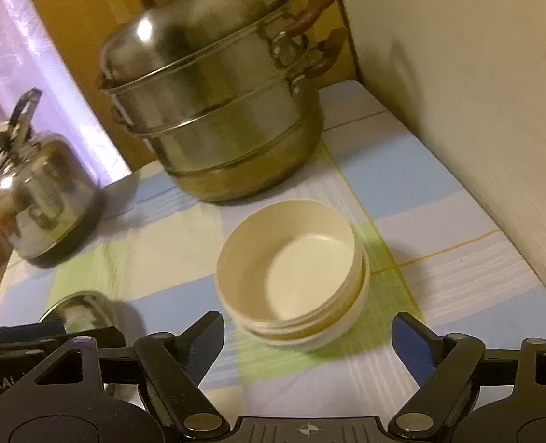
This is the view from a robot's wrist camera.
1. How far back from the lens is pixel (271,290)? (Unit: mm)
317mm
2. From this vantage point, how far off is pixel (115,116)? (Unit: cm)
52.9cm
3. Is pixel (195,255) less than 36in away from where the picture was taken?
Yes
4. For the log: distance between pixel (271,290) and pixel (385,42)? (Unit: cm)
38.7cm
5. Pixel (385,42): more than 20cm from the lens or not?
Yes
